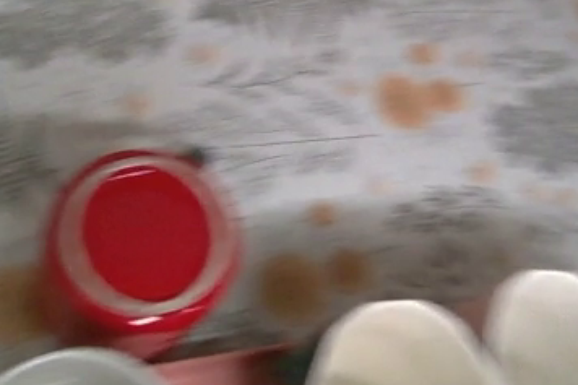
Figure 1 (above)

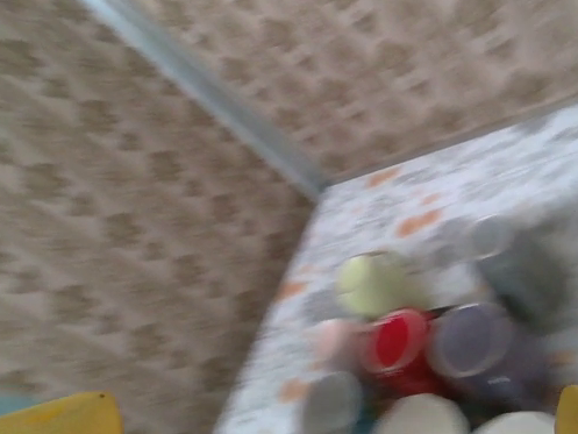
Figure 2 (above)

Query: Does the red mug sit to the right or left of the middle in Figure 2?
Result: right
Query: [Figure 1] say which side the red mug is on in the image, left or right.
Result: left
